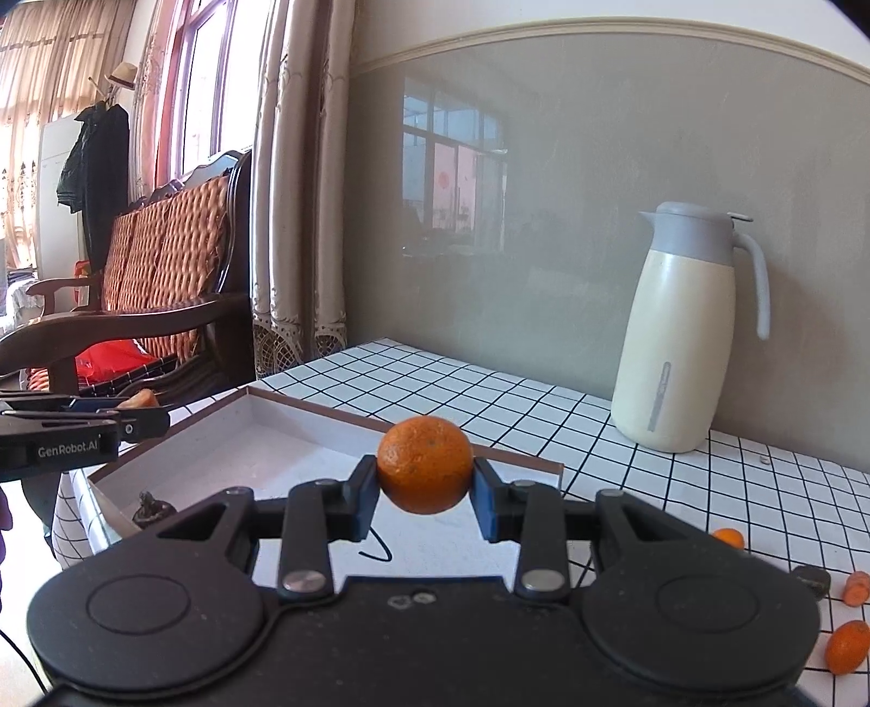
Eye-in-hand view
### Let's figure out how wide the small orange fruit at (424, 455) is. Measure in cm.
3.1 centimeters

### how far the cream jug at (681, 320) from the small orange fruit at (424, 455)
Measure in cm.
Somewhere around 35.6 centimeters.

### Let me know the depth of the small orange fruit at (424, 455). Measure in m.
0.127 meters, roughly.

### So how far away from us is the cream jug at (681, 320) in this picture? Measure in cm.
About 35.5 centimeters.

